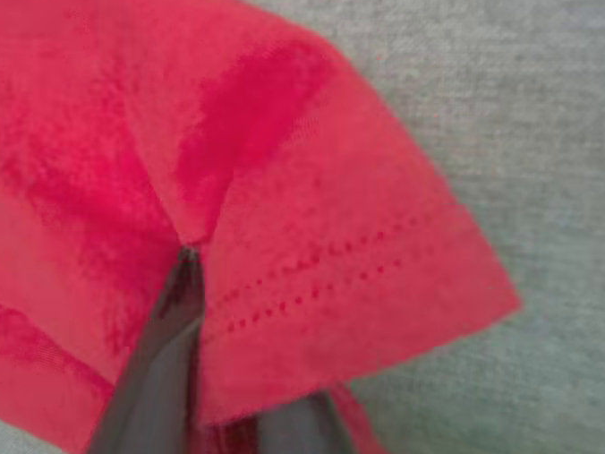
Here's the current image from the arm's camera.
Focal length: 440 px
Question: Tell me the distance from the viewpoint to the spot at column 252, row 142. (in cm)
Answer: ~8.3cm

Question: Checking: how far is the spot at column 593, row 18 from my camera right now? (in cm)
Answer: ~7.6cm

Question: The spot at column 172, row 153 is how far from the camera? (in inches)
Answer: ~3.3in

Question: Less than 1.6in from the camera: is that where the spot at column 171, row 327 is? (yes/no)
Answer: No

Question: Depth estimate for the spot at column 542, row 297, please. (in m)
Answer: ~0.085m

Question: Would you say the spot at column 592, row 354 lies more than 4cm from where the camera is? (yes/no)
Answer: Yes

